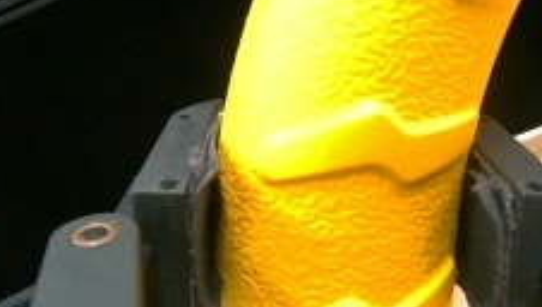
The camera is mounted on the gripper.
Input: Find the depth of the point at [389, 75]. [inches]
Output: 2.9
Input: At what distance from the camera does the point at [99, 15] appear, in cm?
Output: 97.8
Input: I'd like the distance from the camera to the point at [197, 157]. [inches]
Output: 3.3
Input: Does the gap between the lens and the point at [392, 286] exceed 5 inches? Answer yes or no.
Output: No.
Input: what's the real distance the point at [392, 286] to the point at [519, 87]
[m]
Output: 1.288
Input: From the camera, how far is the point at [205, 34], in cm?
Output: 104.1
